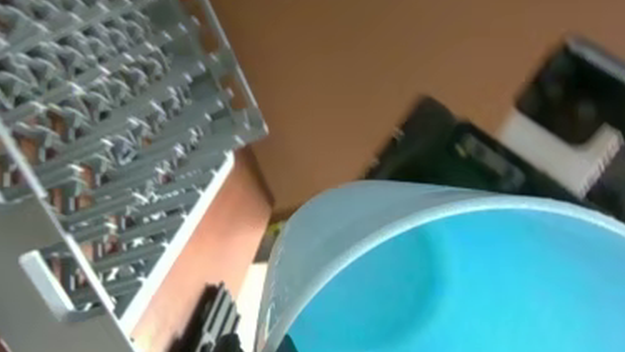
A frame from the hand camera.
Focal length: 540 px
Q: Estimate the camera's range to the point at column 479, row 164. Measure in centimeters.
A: 31.4
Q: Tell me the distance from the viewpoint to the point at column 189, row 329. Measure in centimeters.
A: 63.9
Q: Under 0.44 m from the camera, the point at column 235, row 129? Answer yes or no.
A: No.
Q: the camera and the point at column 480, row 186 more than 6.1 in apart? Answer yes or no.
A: Yes.
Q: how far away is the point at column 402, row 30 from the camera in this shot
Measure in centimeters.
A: 76.3
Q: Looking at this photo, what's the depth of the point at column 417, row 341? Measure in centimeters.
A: 14.4
